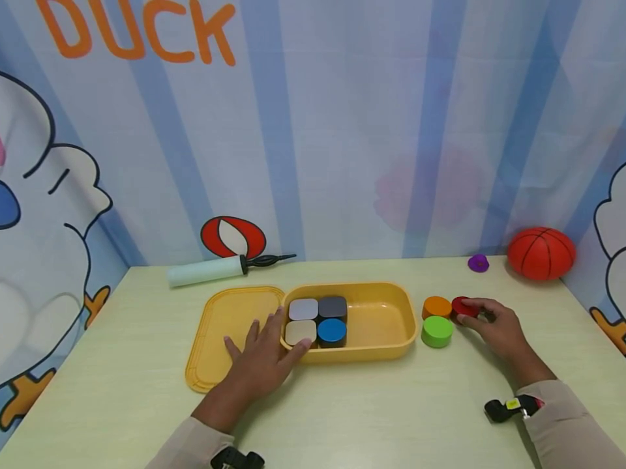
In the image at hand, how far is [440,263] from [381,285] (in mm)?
220

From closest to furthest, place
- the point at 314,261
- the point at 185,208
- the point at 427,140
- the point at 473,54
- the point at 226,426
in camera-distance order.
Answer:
the point at 226,426 < the point at 473,54 < the point at 427,140 < the point at 185,208 < the point at 314,261

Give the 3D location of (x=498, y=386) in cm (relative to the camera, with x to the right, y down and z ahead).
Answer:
(31.1, 28.2, 53.7)

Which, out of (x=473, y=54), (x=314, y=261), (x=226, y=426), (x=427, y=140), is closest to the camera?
(x=226, y=426)

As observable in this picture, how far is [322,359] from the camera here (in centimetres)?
58.3

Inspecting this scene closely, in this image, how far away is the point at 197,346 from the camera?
633 millimetres

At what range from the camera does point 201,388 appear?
0.573 meters

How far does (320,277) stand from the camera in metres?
0.769

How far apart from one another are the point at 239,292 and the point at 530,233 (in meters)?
0.636

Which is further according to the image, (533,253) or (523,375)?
(533,253)

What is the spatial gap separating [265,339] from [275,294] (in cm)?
16.8

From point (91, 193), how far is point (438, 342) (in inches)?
28.61

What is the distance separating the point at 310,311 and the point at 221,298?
0.205 metres

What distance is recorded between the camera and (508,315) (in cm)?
55.4

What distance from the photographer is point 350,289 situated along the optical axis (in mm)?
668

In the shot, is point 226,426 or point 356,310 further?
point 356,310

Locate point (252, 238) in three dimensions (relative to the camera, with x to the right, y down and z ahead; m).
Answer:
(-0.135, 0.009, 0.770)

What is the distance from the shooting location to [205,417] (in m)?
0.460

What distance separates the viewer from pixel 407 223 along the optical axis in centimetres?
74.4

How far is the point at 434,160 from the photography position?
0.647 m

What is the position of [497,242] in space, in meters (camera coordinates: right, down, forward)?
(0.448, 0.023, 0.779)

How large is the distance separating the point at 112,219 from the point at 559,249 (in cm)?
93.2

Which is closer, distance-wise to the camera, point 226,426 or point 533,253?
point 226,426
